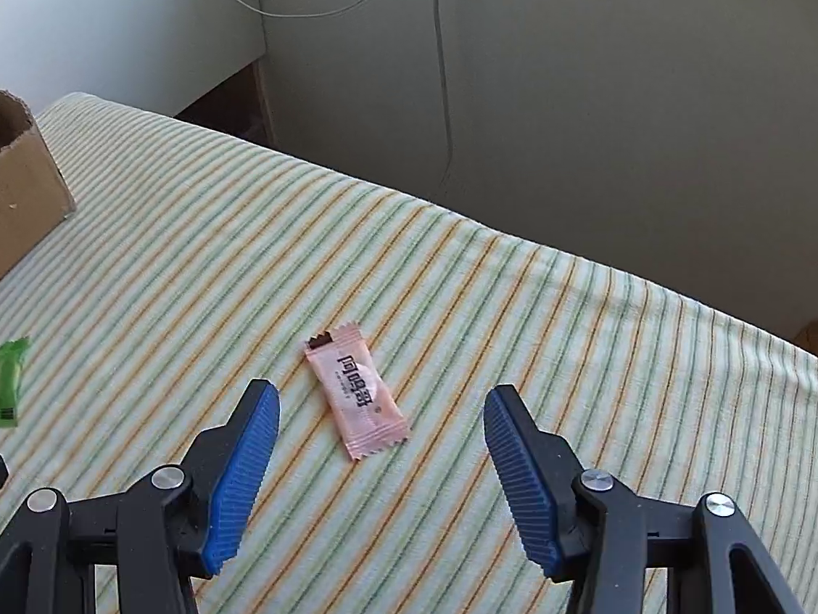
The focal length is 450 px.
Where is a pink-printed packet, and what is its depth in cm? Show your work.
Pixel: (368, 417)
Edges: (329, 401), (381, 379)
Size in the image = √((381 − 329)² + (401 − 379)²) = 56 px
Real size ≈ 2.0 cm
Depth = focal length × real size ÷ size in the image = 450 × 2.0 ÷ 56 = 16.1 cm
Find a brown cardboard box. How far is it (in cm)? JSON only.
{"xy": [18, 198], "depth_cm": 18.3}
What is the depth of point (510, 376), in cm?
15.7
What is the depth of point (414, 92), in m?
0.535
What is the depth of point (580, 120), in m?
0.445
